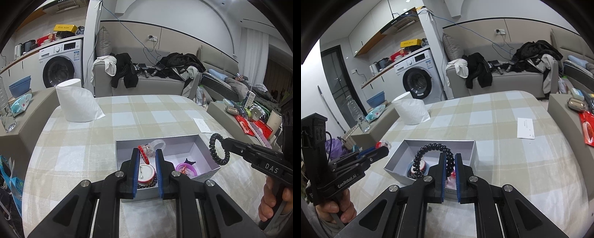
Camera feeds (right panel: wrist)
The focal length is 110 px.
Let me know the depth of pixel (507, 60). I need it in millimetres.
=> Roughly 1174 millimetres from the viewpoint.
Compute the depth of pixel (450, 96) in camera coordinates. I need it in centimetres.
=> Its depth is about 144.4 centimetres.
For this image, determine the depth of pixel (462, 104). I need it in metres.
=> Its depth is about 0.476 metres.
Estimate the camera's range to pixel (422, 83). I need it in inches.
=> That's 57.5 inches.
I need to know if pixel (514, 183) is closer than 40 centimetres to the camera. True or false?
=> true
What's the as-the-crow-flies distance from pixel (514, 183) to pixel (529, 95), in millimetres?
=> ~396 millimetres
